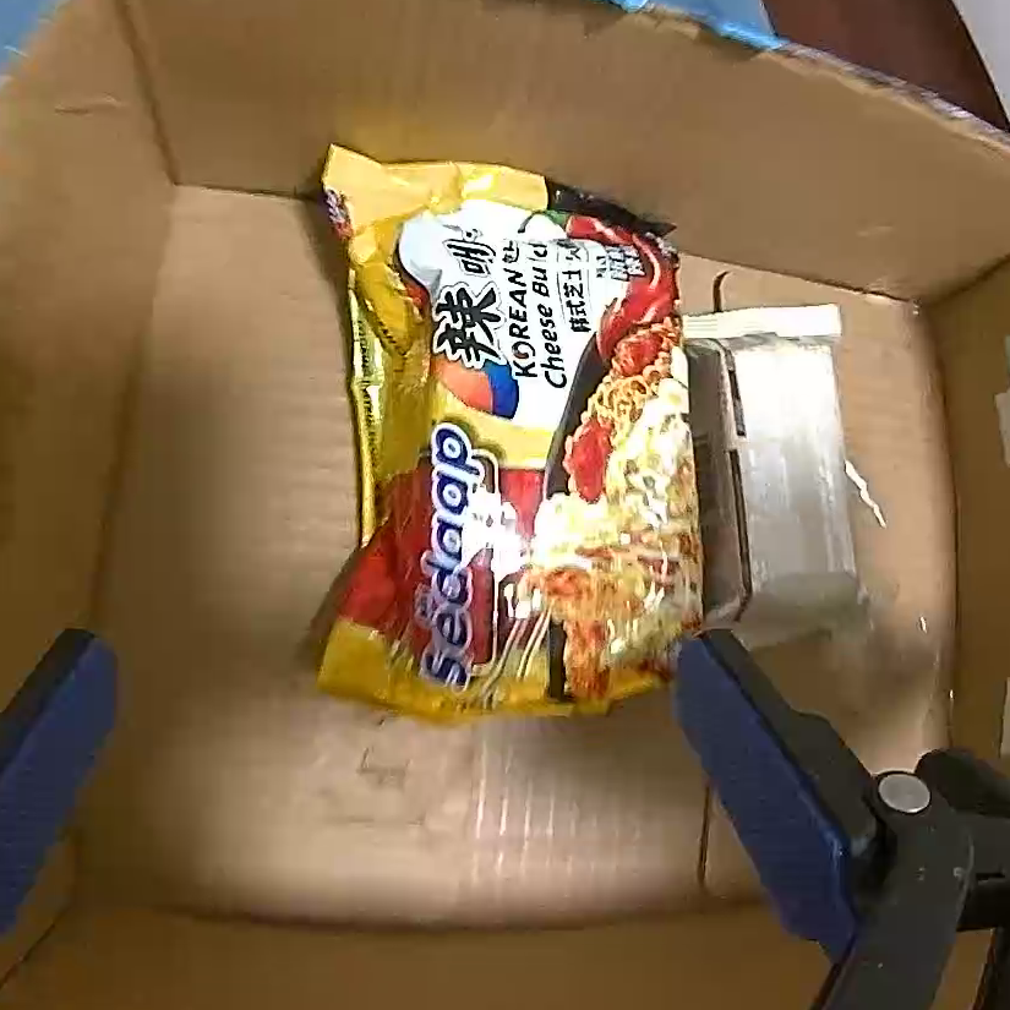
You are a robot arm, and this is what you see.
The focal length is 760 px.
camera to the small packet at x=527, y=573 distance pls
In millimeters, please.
189mm.
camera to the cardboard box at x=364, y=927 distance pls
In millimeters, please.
188mm.
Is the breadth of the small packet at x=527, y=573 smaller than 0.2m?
Yes.
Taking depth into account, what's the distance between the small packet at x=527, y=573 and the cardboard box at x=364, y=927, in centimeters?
12.0cm.
